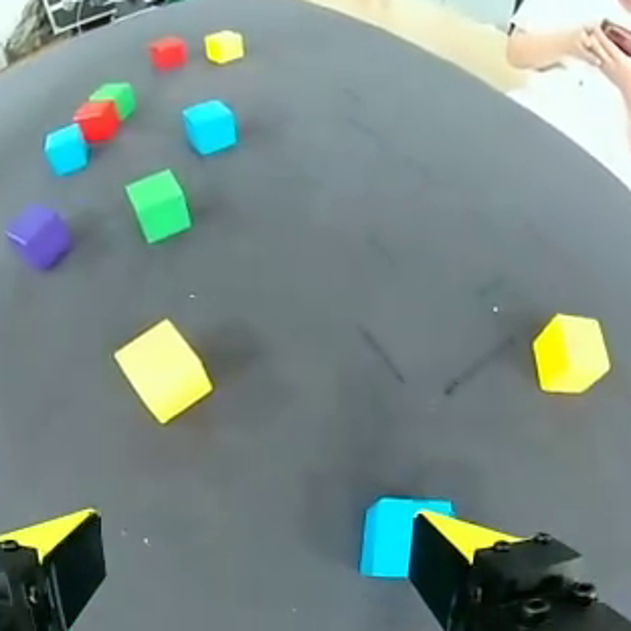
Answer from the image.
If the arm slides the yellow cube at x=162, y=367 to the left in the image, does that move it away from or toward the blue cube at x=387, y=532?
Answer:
Away from
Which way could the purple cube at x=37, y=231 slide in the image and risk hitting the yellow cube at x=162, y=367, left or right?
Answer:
Right
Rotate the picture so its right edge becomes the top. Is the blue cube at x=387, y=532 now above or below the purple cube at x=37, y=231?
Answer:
Above
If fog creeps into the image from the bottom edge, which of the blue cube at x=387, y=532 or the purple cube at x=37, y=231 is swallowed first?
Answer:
The blue cube
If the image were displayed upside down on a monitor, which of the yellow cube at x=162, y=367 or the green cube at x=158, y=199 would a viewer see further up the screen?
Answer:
The yellow cube
